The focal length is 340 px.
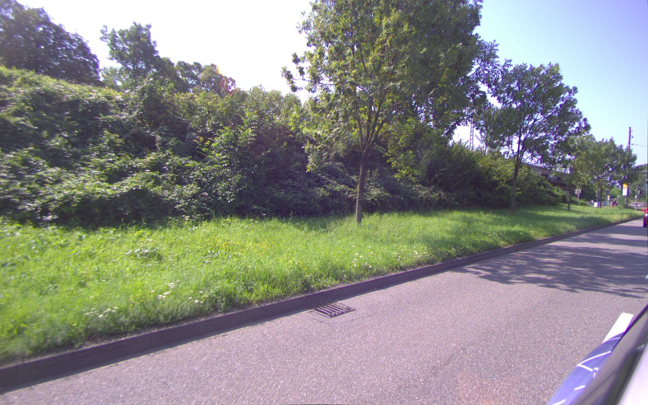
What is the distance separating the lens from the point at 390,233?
426 inches

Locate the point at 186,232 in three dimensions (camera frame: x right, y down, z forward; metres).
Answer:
(-3.25, 0.79, 8.16)

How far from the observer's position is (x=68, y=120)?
38.2 ft

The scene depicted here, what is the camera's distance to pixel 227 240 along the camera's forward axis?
7.23m

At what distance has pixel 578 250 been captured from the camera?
31.6 ft

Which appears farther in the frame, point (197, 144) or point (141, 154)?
point (197, 144)

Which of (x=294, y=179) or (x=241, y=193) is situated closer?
(x=241, y=193)

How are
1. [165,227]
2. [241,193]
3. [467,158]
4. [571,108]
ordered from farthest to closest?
[467,158] > [571,108] > [241,193] > [165,227]

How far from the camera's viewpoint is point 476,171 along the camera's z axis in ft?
85.8

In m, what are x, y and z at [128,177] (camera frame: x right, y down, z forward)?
(-6.02, -0.66, 10.53)

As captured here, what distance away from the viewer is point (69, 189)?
7913mm

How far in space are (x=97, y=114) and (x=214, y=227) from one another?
791cm

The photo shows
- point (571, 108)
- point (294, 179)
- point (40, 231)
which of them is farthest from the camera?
point (571, 108)

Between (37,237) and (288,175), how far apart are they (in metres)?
10.2

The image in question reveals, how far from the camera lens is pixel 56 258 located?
15.8 feet

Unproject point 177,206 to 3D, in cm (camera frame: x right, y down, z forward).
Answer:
(-397, 22, 938)

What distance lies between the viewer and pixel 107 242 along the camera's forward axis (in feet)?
21.7

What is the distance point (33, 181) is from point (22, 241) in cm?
309

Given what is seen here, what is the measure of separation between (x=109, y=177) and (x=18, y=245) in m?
4.70

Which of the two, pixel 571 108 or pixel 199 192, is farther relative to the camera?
pixel 571 108

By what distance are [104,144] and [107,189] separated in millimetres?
3658

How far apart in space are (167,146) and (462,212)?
15.8m

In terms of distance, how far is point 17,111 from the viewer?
34.6 ft
